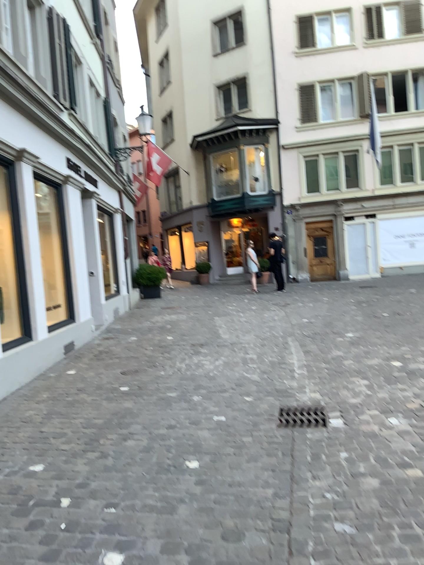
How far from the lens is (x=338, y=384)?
14.5 ft

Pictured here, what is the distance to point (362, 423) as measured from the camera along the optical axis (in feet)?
11.2

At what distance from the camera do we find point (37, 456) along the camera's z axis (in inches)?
125

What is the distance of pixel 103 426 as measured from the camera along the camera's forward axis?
370cm

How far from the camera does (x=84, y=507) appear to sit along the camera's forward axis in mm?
2475

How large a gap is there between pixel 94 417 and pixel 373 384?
2.48 metres

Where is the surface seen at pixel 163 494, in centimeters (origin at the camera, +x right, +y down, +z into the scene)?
(-26, 119, 257)

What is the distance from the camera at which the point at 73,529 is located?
2.28m

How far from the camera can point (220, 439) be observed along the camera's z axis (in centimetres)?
334

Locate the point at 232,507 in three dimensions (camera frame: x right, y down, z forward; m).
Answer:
(0.11, 1.18, 2.41)

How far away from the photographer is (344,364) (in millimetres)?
4977

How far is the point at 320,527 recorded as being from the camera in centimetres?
218

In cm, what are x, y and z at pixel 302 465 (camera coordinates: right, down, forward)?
(55, 114, 284)

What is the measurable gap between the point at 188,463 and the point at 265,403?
4.20 ft
